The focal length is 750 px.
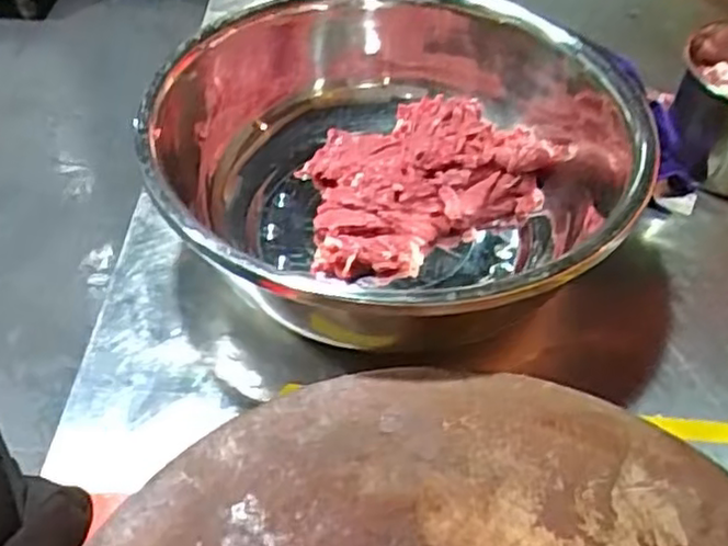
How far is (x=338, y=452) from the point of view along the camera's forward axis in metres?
0.44

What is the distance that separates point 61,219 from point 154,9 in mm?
840

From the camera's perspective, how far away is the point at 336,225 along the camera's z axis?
65.0 centimetres

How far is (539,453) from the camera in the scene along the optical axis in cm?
44.4

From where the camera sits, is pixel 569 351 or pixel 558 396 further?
pixel 569 351

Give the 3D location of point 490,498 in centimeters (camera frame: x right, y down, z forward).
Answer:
(7.2, 12.8, 42.6)

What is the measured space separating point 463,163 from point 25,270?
1396 millimetres

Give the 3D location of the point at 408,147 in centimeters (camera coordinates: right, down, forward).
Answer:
(4.2, -11.8, 70.5)

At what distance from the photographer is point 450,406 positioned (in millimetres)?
463

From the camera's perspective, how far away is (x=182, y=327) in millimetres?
600

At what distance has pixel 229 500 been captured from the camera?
0.42 m

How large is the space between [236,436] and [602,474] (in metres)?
0.22

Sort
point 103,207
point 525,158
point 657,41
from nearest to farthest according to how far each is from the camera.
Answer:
point 525,158, point 657,41, point 103,207

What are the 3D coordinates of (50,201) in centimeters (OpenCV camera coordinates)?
(-77.8, -17.8, 186.0)

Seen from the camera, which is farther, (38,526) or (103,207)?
(103,207)

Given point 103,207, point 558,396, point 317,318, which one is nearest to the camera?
point 558,396

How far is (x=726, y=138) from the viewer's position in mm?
695

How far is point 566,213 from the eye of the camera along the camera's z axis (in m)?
0.72

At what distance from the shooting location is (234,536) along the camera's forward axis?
0.41 meters

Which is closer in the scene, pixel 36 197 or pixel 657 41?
pixel 657 41

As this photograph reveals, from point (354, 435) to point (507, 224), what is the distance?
0.32 metres

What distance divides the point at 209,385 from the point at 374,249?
0.18 m

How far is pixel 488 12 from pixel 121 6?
200.9 centimetres
